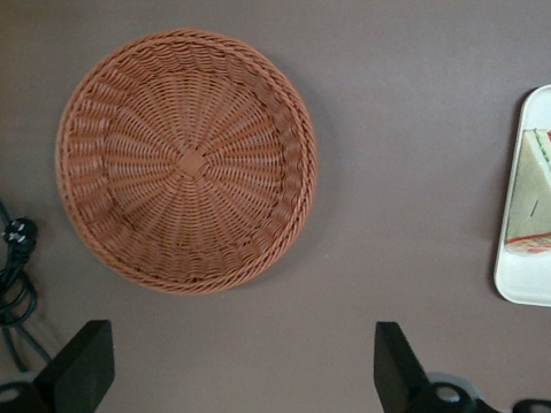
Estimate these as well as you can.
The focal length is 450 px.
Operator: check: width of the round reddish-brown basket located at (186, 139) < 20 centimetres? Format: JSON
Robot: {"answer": false}
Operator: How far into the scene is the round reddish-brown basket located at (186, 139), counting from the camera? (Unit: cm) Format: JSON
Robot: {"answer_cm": 52.8}
